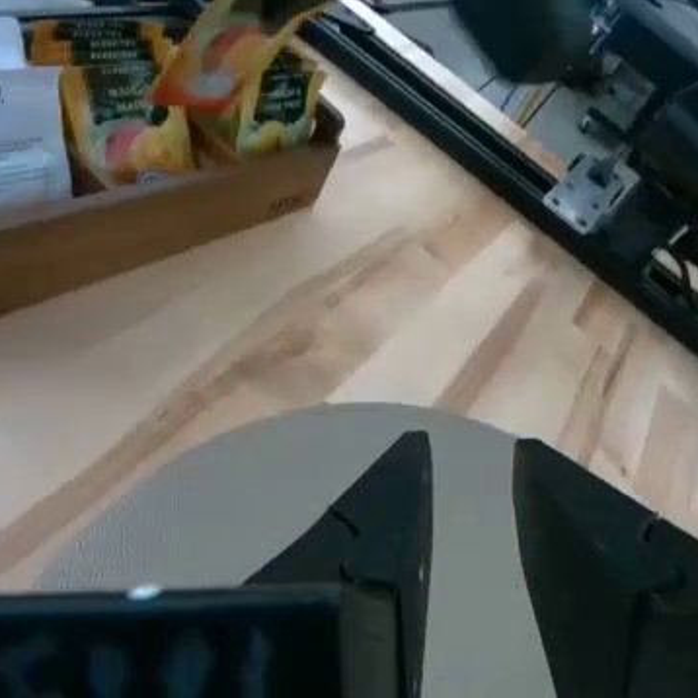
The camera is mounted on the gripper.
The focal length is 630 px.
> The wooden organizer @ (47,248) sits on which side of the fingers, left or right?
With the gripper as reference, the wooden organizer sits to the left.
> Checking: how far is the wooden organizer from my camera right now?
The depth at the wooden organizer is 26.1 cm.
